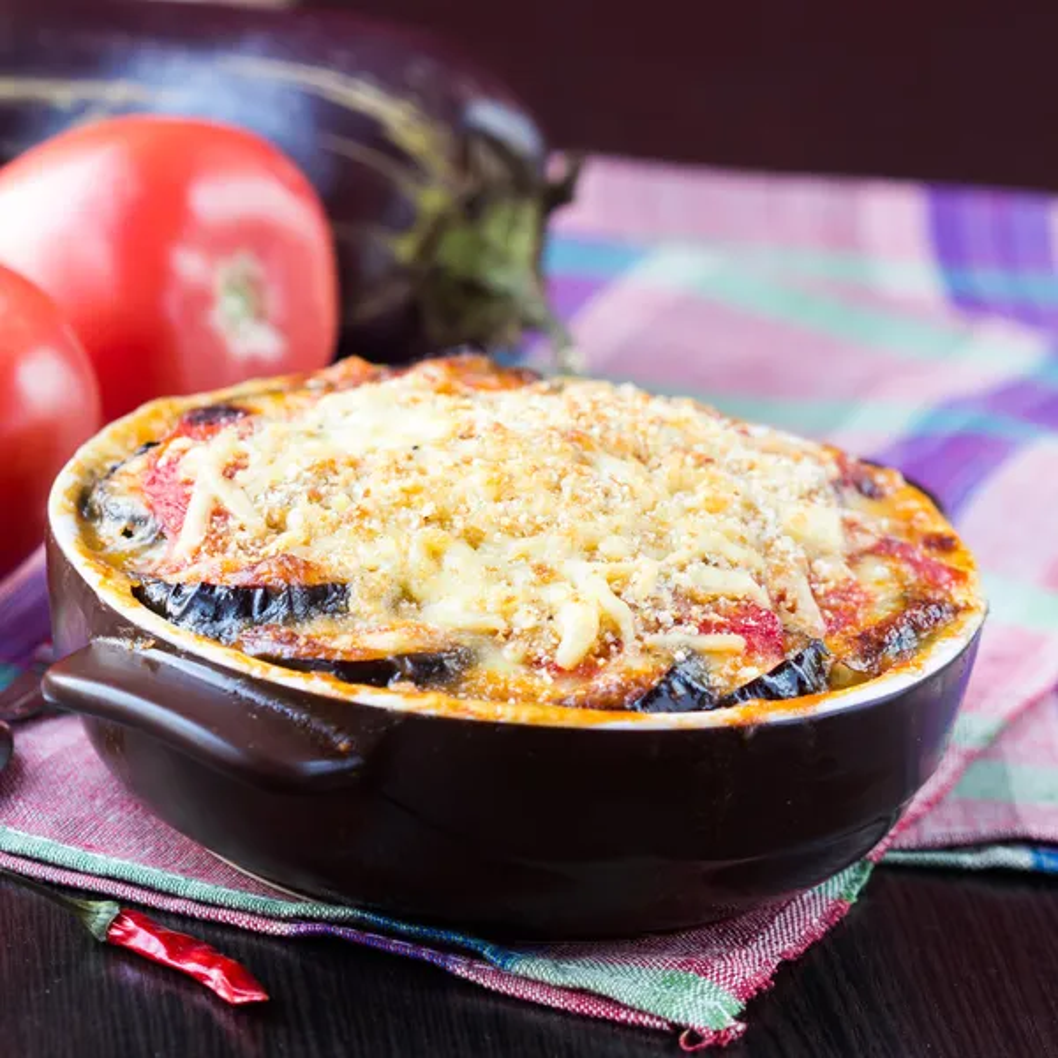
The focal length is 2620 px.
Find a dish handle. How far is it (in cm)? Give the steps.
Position in the image: (203, 713)
Edges: (55, 663), (358, 769)
Span in the image = sqrt((358 - 55)**2 + (769 - 663)**2) = 321 px
Actual span ~ 5.7 cm
Distance from the camera = focal length * actual span / span in the image = 2620 * 5.7 / 321 = 46.5 cm
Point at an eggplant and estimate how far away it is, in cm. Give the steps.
Position in the image: (238, 605)
Edges: (138, 600), (348, 603)
Span in the image = sqrt((348 - 138)**2 + (603 - 600)**2) = 210 px
Actual span ~ 3.9 cm
Distance from the camera = focal length * actual span / span in the image = 2620 * 3.9 / 210 = 48.7 cm
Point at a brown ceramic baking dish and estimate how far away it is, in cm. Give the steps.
Position in the image: (489, 773)
Edges: (52, 702), (891, 822)
Span in the image = sqrt((891 - 52)**2 + (822 - 702)**2) = 848 px
Actual span ~ 15.3 cm
Distance from the camera = focal length * actual span / span in the image = 2620 * 15.3 / 848 = 47.3 cm
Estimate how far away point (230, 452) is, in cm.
53.4
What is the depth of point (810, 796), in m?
0.480
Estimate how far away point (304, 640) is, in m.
0.478
